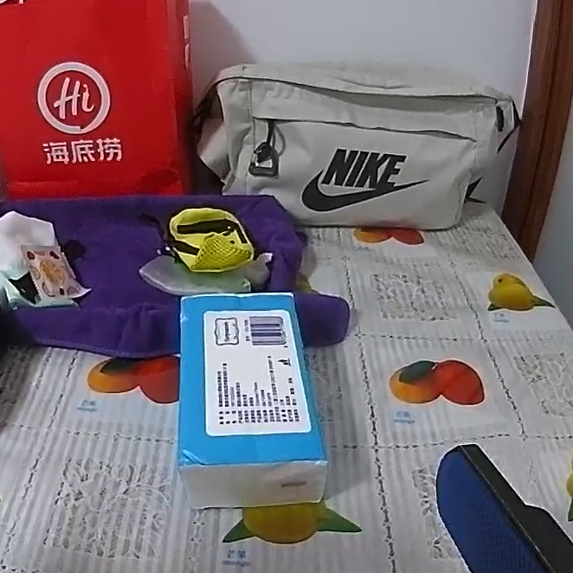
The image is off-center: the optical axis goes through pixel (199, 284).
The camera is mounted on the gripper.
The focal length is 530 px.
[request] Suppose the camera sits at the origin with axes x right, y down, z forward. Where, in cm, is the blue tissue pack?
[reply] (2.3, 8.9, 30.5)
